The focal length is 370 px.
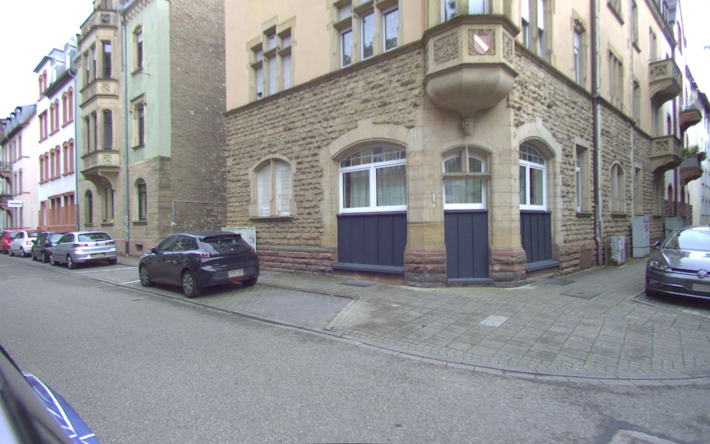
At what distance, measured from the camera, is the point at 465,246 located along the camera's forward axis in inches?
329

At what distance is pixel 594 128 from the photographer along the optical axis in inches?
471

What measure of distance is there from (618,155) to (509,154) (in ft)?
27.5

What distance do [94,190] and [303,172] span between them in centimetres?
1762

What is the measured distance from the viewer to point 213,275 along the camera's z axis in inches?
320

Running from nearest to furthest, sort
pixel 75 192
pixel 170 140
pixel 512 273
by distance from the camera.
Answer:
pixel 512 273 → pixel 170 140 → pixel 75 192

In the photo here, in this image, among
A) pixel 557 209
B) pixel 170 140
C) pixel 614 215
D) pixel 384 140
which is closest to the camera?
pixel 384 140

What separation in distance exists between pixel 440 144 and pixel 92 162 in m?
19.7

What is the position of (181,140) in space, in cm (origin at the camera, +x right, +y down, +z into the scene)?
(-800, -369, 1756)

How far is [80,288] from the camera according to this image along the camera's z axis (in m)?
10.3

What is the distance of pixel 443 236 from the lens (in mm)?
8183

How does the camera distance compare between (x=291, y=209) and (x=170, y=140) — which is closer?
(x=291, y=209)

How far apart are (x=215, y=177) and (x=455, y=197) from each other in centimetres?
1387

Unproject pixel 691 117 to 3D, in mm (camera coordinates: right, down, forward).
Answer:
(21637, -6322, 23337)

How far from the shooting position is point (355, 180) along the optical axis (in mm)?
10227

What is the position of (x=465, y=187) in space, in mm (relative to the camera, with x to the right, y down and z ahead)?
(2763, -786, 8818)

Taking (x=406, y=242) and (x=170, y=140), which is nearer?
(x=406, y=242)

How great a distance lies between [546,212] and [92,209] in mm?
26119

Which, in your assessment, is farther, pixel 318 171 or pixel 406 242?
pixel 318 171

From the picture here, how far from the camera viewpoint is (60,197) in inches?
1066

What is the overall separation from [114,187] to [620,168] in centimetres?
2357

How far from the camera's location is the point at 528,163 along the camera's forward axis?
30.7 ft

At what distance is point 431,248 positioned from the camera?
8128 millimetres
